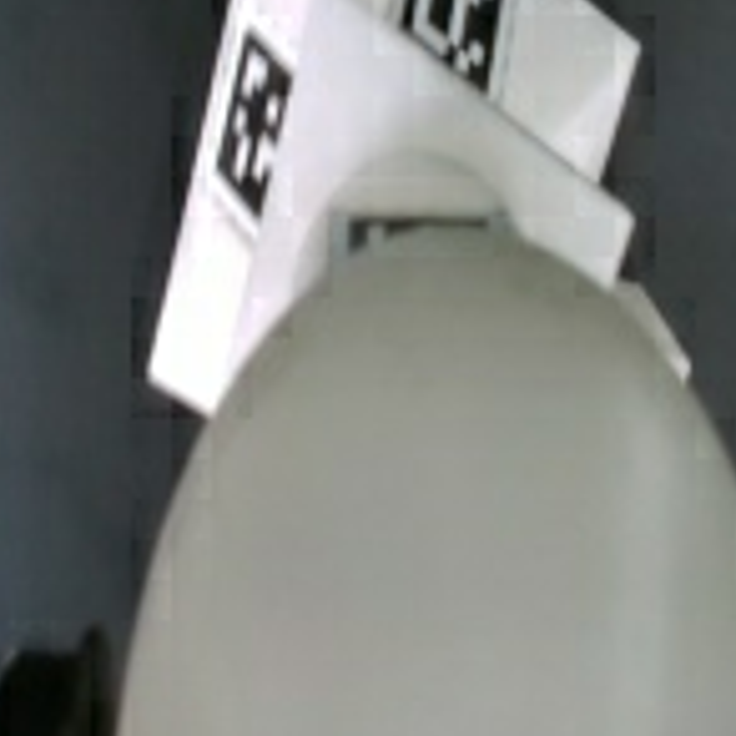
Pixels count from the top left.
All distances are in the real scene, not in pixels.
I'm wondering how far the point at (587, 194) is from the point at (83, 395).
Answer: 12.8cm
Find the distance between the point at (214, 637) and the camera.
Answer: 7.0cm
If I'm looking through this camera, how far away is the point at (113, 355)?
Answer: 19.8cm
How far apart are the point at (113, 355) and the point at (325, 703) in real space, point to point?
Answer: 14.2cm
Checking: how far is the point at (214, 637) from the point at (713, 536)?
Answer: 4.4cm
